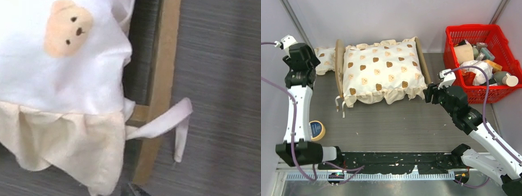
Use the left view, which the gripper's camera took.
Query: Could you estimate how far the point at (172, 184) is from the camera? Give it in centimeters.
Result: 39.7 centimeters from the camera.
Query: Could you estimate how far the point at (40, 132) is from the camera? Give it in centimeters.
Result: 27.9 centimeters from the camera.
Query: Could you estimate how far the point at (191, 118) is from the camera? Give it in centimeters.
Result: 43.6 centimeters from the camera.
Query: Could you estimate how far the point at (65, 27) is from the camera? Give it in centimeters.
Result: 25.8 centimeters from the camera.
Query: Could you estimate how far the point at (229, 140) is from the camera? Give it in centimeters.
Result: 42.6 centimeters from the camera.
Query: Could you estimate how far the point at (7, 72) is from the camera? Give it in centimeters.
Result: 25.9 centimeters from the camera.
